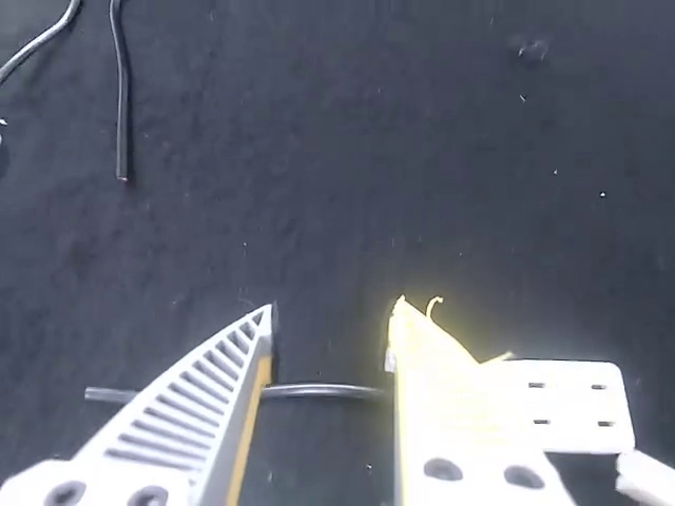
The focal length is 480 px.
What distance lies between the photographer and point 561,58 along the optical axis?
0.265m

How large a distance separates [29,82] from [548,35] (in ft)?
0.925

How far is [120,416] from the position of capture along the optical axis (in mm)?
86

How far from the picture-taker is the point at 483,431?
80 millimetres

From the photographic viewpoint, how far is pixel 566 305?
199mm

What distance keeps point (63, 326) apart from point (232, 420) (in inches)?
5.15

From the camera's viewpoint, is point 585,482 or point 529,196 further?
point 529,196

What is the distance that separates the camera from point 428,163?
229 mm

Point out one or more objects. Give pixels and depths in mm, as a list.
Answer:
- socket block (569, 406): 162 mm

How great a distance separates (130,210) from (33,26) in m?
0.146

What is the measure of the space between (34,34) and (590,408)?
0.323m

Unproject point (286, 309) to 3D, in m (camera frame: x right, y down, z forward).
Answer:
(-0.016, 0.026, 0.194)

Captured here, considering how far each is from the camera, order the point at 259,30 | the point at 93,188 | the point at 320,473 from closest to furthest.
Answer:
the point at 320,473 < the point at 93,188 < the point at 259,30

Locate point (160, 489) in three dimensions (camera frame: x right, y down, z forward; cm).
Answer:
(-2.4, 3.5, 7.0)

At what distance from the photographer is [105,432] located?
8.2cm

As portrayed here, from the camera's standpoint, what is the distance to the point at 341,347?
0.188 m

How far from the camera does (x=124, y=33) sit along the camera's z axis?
0.263m

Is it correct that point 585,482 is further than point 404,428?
Yes
